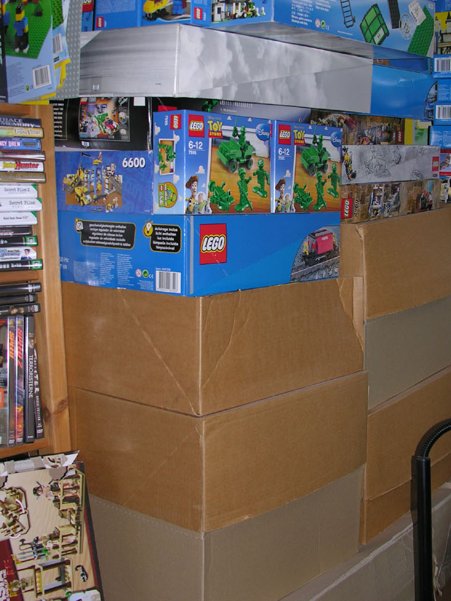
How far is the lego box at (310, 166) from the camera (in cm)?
140.7
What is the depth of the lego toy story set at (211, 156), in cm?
125.4
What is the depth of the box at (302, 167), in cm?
140.7
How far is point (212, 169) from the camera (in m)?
1.224
